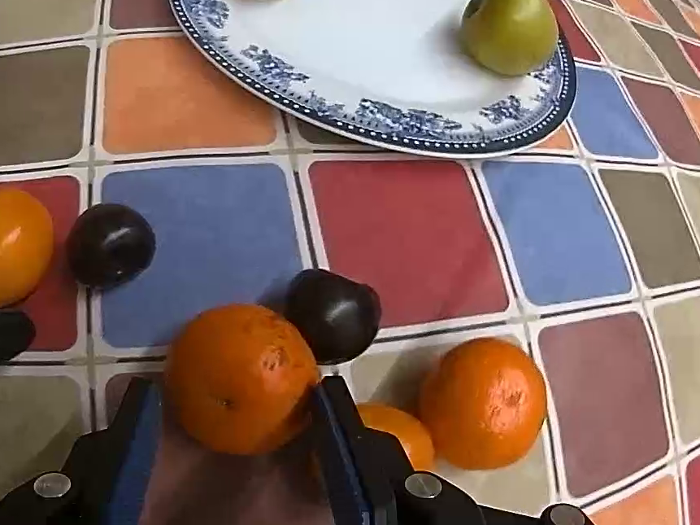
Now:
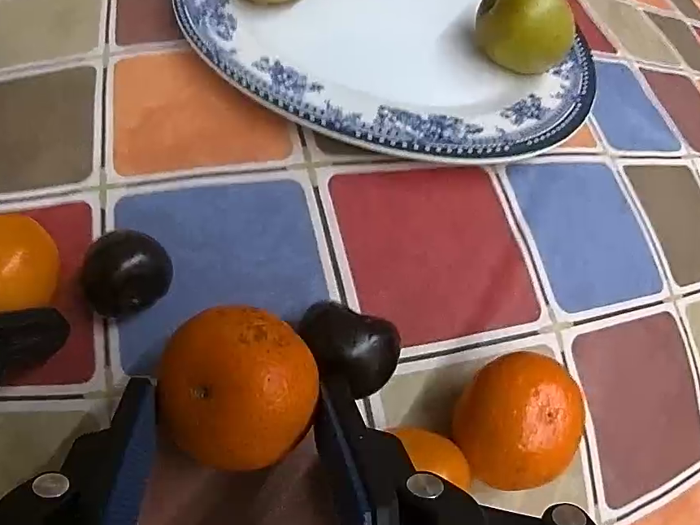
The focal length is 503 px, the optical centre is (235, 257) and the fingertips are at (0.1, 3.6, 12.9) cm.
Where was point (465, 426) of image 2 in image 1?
[431, 404]
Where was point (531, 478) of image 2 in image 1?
[494, 458]
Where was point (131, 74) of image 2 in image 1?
[123, 56]
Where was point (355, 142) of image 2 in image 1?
[337, 131]
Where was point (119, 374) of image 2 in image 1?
[101, 343]
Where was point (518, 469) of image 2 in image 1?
[481, 448]
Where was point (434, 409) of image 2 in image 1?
[402, 387]
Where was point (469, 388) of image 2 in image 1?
[436, 369]
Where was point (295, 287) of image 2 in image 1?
[274, 266]
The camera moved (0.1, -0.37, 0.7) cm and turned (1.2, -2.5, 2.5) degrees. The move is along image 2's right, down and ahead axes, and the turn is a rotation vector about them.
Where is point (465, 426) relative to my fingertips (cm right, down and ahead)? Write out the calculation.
Match in image 1: (431, 404)
Lens distortion: too large to triangulate
Depth ≈ 12.1 cm
Right of the camera ≈ 6.2 cm
Down from the camera ≈ 4.6 cm
From the fingertips = (right, down, depth) − fingertips = (6.2, 4.6, 12.1) − (0.1, 3.6, 12.9) = (6.1, 1.0, -0.8) cm
Is that point where the fingertips would close? no
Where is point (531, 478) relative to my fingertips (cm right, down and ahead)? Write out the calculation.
Match in image 1: (494, 458)
Lens distortion: too large to triangulate
Depth ≈ 11.0 cm
Right of the camera ≈ 8.1 cm
Down from the camera ≈ 6.0 cm
From the fingertips = (right, down, depth) − fingertips = (8.1, 6.0, 11.0) − (0.1, 3.6, 12.9) = (8.0, 2.4, -1.9) cm
Is that point where the fingertips would close? no
